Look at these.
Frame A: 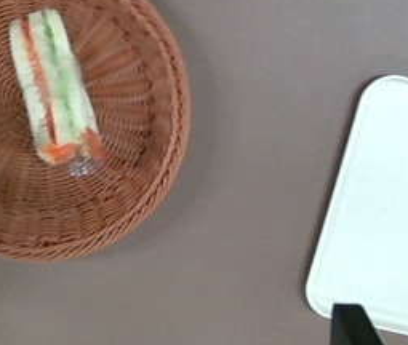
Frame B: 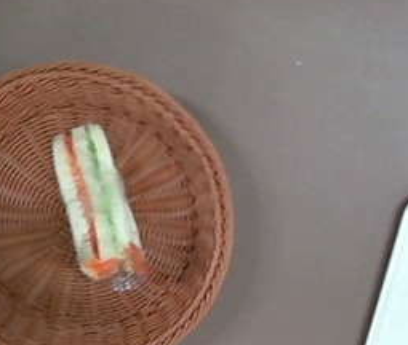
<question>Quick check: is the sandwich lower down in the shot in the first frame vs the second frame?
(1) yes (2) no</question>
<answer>2</answer>
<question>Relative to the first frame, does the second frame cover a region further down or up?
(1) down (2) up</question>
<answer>2</answer>
